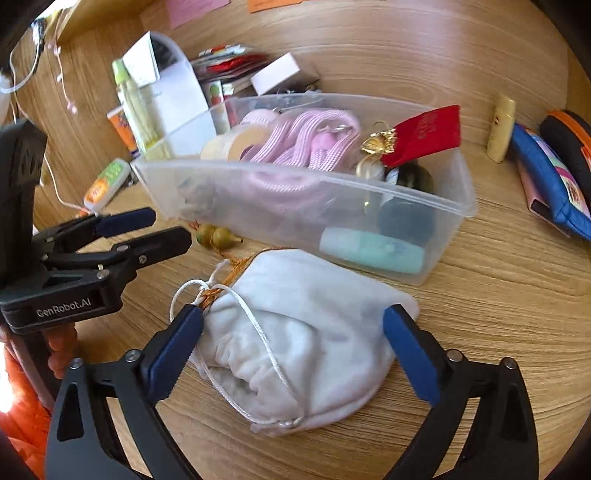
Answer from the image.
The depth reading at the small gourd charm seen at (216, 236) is 6.9 in.
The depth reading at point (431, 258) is 4.3 in.
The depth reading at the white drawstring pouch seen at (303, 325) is 3.9 in.
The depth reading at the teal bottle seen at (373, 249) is 5.0 in.
